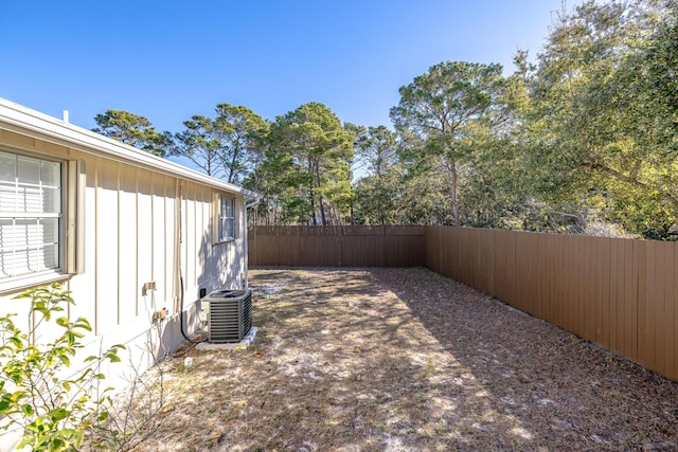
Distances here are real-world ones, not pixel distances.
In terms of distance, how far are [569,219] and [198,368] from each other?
47.1 feet

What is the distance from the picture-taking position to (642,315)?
350cm

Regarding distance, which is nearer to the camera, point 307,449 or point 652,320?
point 307,449

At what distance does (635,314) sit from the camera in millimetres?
3598

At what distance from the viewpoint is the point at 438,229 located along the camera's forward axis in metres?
10.4

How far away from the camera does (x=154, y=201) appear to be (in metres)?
3.76

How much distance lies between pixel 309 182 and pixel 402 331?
9610 mm

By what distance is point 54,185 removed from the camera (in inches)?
100

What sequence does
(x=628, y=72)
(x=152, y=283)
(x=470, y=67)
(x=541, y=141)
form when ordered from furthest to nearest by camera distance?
(x=470, y=67) → (x=541, y=141) → (x=628, y=72) → (x=152, y=283)

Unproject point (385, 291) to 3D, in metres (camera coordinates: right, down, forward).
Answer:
(1.15, 1.64, 7.76)

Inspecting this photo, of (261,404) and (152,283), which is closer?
(261,404)

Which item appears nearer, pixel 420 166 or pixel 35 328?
pixel 35 328

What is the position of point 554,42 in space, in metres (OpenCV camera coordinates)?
(4.98, -4.24, 7.18)

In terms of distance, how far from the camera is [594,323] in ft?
13.7

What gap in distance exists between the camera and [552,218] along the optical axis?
463 inches

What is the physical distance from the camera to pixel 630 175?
18.9 feet

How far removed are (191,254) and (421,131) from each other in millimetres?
11130

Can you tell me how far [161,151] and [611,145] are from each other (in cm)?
2127

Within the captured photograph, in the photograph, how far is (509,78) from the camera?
10570 millimetres

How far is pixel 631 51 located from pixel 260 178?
15.8 metres

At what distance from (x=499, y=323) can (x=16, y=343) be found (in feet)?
18.9

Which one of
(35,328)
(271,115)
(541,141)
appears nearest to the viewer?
(35,328)

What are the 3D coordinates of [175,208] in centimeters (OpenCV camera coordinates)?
(-224, -25, 425)
